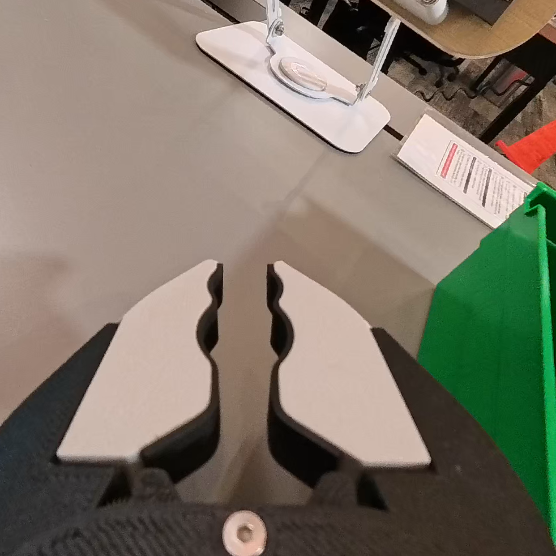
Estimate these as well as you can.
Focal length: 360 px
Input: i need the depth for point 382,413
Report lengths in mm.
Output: ~75 millimetres
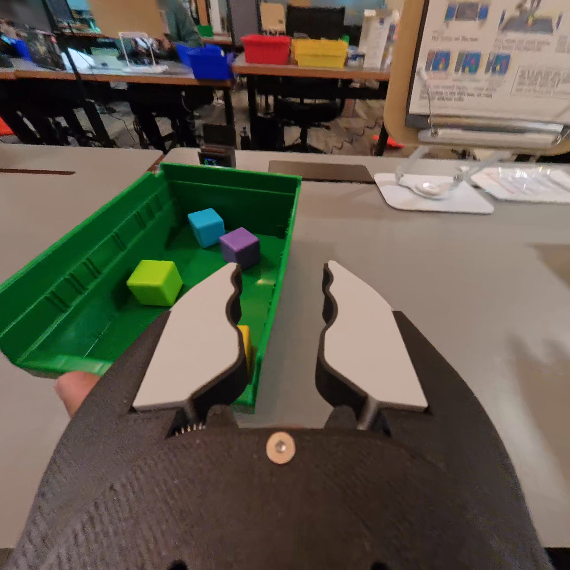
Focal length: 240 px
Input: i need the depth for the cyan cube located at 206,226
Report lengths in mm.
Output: ~354 millimetres
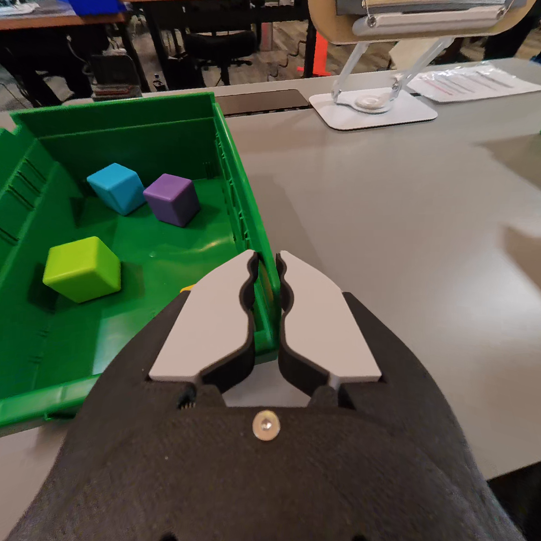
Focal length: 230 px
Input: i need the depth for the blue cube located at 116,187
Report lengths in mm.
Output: ~264 millimetres
